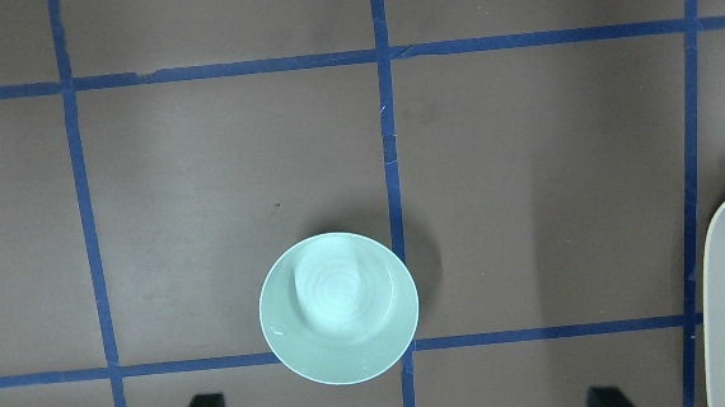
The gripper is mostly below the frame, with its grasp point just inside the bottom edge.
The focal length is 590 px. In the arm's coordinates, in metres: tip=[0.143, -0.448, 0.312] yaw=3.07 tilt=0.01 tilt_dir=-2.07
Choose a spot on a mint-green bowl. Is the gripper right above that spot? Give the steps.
Mint-green bowl: at (338, 307)
Where the gripper would land: (373, 222)
Offset right in the picture ≈ -0.030 m
Offset up in the picture ≈ -0.069 m
Picture right, in the arm's axes = (cos(yaw), sin(yaw)) = (cos(3.07), sin(3.07)) = (-0.997, 0.072)
Picture up, in the arm's axes = (-sin(yaw), cos(yaw)) = (-0.072, -0.997)
Move = offset right * picture right + offset up * picture up = -0.030 * (-0.997, 0.072) + (-0.069) * (-0.072, -0.997) = (0.035, 0.067) m
Target = tip + move = (0.143, -0.448) + (0.035, 0.067) = (0.178, -0.381) m
Length of the move = sqrt(0.035^2 + 0.067^2) = 0.076 m
Lined up (within 0.02 m)? 0.076 >= 0.02, so no
